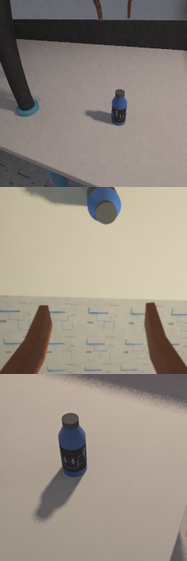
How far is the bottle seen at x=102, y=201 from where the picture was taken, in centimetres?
34 cm.
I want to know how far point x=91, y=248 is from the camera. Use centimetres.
51 cm.
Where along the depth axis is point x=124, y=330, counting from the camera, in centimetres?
180 cm.
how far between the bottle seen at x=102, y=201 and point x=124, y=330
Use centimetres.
155 cm.
